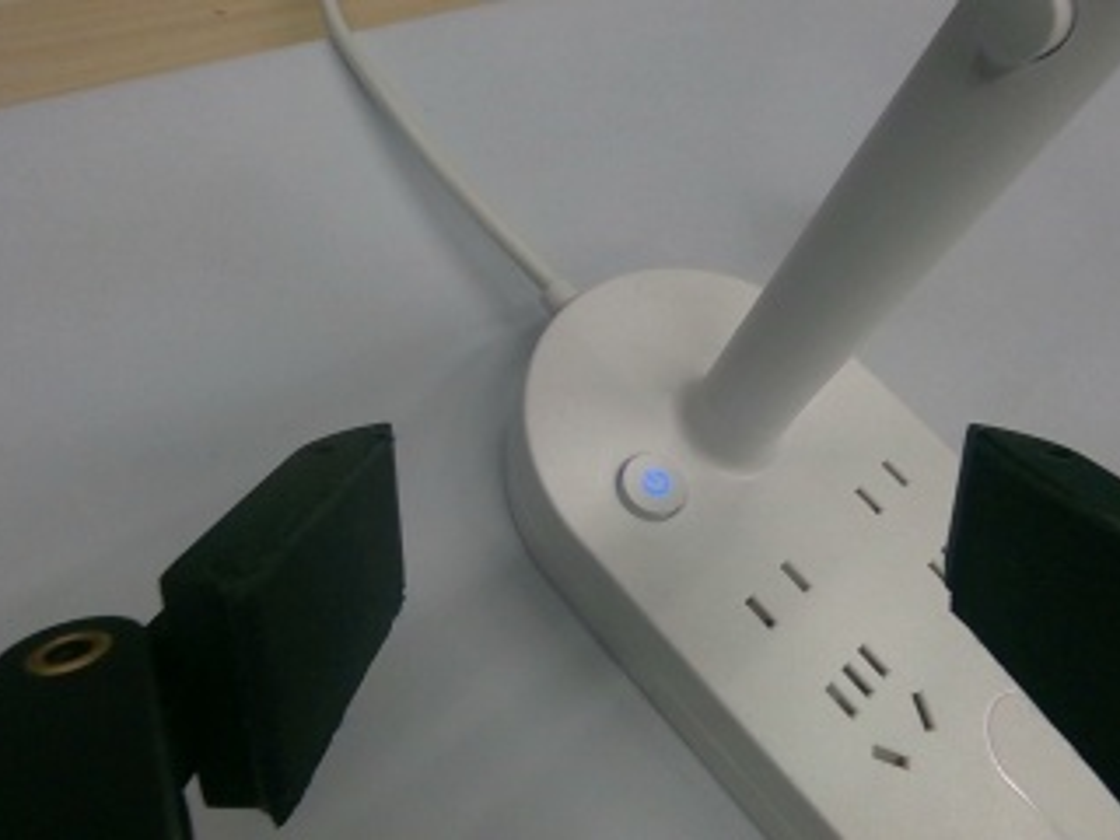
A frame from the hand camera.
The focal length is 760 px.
Find the true width of the little round button near 649,481. A rough figure will do.
15 mm.
How far is the little round button near 649,481 from me, looking through this camera? A rough figure will do.
171 mm.
